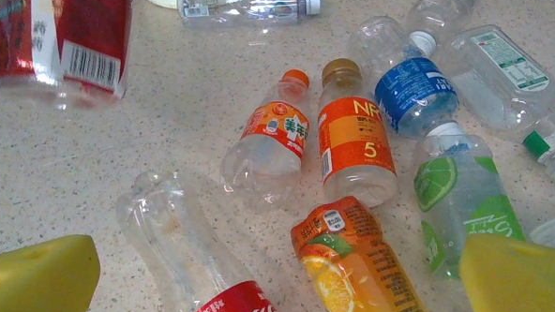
the brown-capped orange bottle at (355, 141) lateral offset: 6.3 centimeters right.
jaw alignment to the orange-juice bottle at (360, 274): 5.2 centimeters right / 11.2 centimeters down.
the green-and-white-labelled bottle at (497, 72) vs the blue-labelled bottle at (410, 81) closer to fingers: The blue-labelled bottle.
Euclidean distance to the green-capped bottle at (539, 142) from fingertips: 30.7 centimeters.
the lime-labelled bottle at (453, 202) left-right offset: 12.3 centimeters right.
gap fingertips the small orange-capped bottle at (273, 137): 20.7 centimeters.
